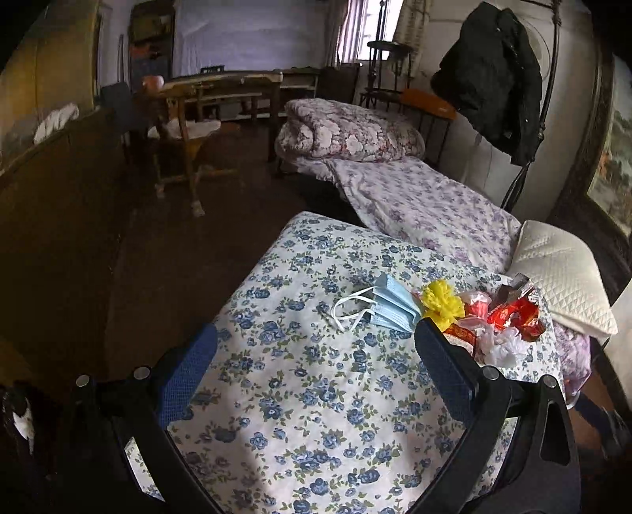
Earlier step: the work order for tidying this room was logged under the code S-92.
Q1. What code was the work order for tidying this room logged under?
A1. S-92

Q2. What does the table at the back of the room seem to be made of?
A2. Wood, by the look of it.

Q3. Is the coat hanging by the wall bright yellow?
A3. No, the coat hanging there is black or very dark.

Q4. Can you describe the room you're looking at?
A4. It's a dim, lived-in room with a table covered in a floral cloth in front of you, holding a face mask and a small pile of colourful wrappers or packets. Behind it is a bed with flowered bedding and a pale pillow, with a coat hanging by the wall. Further back there are a table, chairs and a curtained window.

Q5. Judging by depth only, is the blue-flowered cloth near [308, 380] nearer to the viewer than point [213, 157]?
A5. yes

